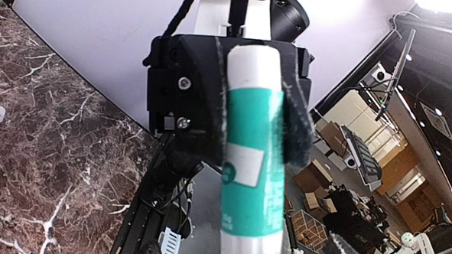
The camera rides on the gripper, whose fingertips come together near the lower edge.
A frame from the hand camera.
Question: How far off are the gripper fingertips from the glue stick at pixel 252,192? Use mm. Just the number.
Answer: 28

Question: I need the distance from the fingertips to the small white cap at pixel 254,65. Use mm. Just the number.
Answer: 71

